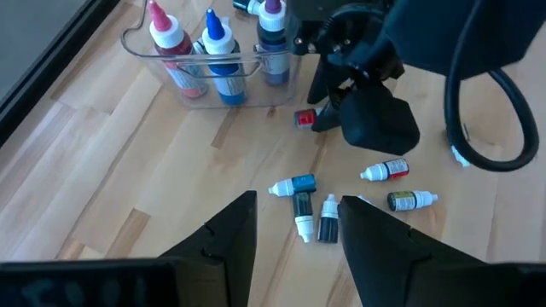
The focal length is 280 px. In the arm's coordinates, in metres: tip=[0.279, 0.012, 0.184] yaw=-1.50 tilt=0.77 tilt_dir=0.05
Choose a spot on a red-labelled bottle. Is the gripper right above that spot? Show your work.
Red-labelled bottle: at (304, 118)
Going straight down, the gripper lands at: (284, 250)
Offset right in the picture ≈ 0.025 m
Offset up in the picture ≈ 0.145 m
Picture right, in the arm's axes = (cos(yaw), sin(yaw)) = (cos(-1.50), sin(-1.50)) = (0.071, -0.997)
Picture up, in the arm's axes = (-sin(yaw), cos(yaw)) = (0.997, 0.071)
Move = offset right * picture right + offset up * picture up = 0.025 * (0.071, -0.997) + 0.145 * (0.997, 0.071) = (0.146, -0.015) m
New position = tip + move = (0.279, 0.012) + (0.146, -0.015) = (0.425, -0.003) m
Length of the move = sqrt(0.146^2 + (-0.015)^2) = 0.147 m
Lined up (within 0.02 m)? 0.147 >= 0.02, so no
